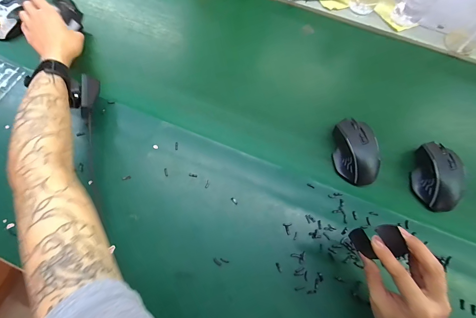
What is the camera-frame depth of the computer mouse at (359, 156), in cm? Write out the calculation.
Opposite edges: (356, 120), (356, 186)
True span across the line of sight ≈ 11.4 cm
Span in the image = 186 − 120 = 66 px
Focal length ≈ 240 px
Depth = focal length × true span ÷ span in the image = 240 × 11.4 ÷ 66 = 41.5 cm
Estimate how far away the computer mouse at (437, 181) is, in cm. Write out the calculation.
Opposite edges: (434, 141), (434, 212)
True span across the line of sight ≈ 11.9 cm
Span in the image = 212 − 141 = 71 px
Depth = focal length × true span ÷ span in the image = 240 × 11.9 ÷ 71 = 40.2 cm
